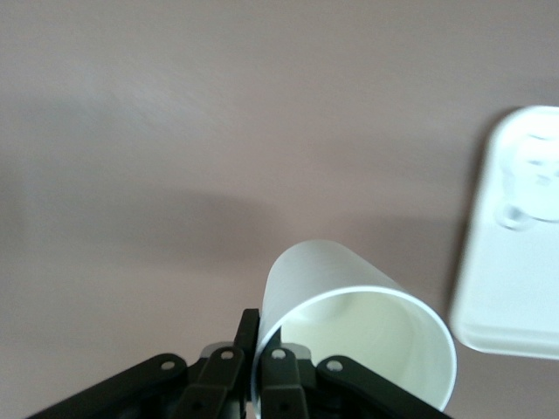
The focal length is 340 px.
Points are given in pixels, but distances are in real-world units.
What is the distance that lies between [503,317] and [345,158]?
8.33 inches

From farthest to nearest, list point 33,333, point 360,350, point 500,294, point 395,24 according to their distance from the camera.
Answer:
point 33,333
point 500,294
point 395,24
point 360,350

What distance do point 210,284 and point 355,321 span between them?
6.74 inches

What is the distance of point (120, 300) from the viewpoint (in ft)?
1.116

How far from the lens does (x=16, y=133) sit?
30.6 cm

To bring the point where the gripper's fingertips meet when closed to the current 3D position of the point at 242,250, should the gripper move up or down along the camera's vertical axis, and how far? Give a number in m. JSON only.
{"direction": "up", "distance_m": 0.027}

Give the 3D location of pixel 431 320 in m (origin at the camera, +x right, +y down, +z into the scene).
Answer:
(0.061, 0.044, 0.138)

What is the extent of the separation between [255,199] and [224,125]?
2.76 inches

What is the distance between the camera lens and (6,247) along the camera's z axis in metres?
0.334

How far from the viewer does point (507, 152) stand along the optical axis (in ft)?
0.922

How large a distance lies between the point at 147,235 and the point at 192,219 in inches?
1.89

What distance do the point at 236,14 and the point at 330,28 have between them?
77 millimetres

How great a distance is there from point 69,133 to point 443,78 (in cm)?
32.7

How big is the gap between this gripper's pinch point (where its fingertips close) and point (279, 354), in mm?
48

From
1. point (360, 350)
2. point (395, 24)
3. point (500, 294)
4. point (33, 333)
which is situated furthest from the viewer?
point (33, 333)

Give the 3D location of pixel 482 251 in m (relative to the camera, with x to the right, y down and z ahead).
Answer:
(0.180, 0.035, 0.303)

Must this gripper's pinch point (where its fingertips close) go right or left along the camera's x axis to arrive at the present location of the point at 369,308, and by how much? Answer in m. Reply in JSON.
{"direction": "right", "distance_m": 0.061}

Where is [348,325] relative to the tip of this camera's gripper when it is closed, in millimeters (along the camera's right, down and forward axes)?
(50, 5, 39)

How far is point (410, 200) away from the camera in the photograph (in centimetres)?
29.9

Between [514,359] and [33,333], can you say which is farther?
[33,333]

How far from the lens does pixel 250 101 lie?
288 mm

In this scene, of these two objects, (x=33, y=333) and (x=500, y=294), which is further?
(x=33, y=333)

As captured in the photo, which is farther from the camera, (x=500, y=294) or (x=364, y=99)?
(x=500, y=294)

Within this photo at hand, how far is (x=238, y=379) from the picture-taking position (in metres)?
0.107

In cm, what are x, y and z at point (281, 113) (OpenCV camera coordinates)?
(-0.1, -8.5, 28.9)

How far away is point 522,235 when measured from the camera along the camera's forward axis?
0.977 ft

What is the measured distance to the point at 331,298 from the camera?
215mm
